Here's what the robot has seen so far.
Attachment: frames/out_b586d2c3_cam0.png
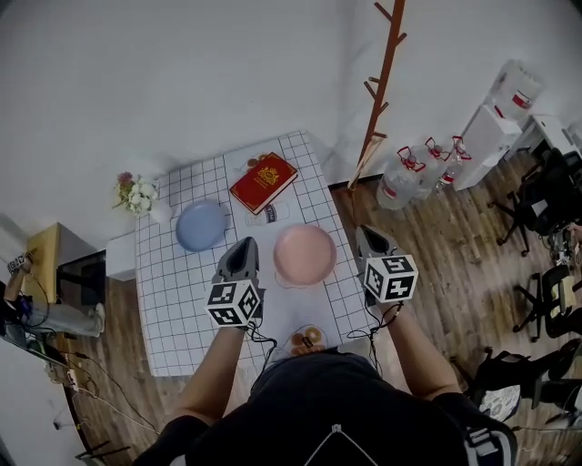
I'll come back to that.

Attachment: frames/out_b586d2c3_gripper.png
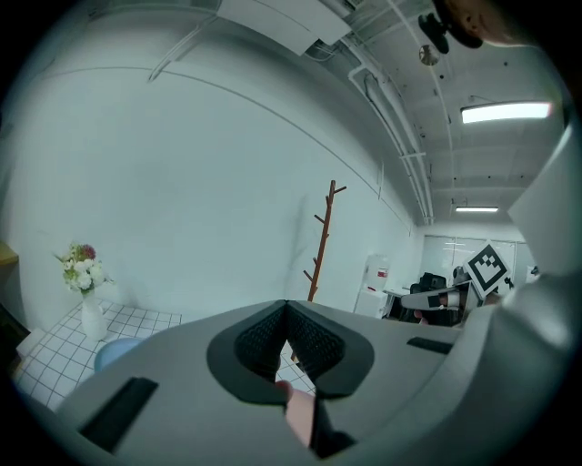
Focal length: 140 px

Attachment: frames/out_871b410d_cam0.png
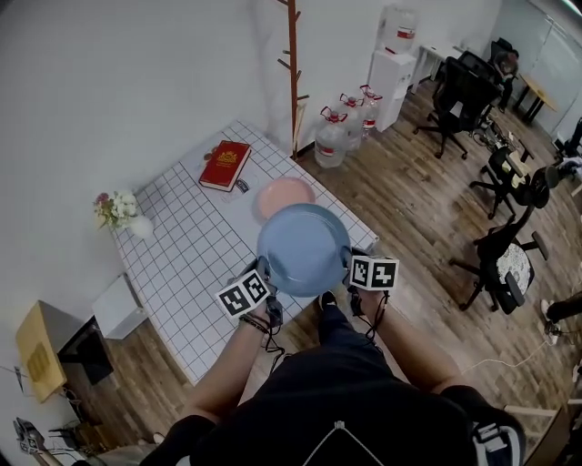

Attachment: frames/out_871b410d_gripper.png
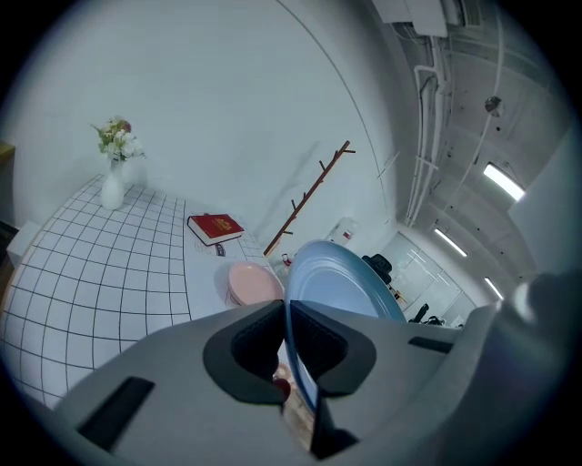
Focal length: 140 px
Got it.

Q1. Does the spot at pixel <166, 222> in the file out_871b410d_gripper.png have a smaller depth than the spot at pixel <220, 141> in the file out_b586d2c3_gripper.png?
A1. Yes.

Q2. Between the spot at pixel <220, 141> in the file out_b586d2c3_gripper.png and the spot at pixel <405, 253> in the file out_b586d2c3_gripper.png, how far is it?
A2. 3.97 metres.

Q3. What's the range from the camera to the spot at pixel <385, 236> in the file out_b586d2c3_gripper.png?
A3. 1.88 metres.

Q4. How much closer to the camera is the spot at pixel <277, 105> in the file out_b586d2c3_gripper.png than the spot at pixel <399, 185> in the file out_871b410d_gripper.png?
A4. 1.67 metres.

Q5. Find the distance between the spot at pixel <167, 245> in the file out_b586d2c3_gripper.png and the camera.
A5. 0.54 metres.

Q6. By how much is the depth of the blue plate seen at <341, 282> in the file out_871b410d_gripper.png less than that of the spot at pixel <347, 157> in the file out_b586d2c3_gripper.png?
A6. 1.09 metres.

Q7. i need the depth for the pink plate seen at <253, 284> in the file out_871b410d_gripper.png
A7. 0.53 metres.

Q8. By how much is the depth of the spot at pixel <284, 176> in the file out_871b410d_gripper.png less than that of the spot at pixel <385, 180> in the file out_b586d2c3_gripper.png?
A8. 0.84 metres.

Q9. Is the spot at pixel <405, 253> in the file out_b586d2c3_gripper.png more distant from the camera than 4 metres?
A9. No.

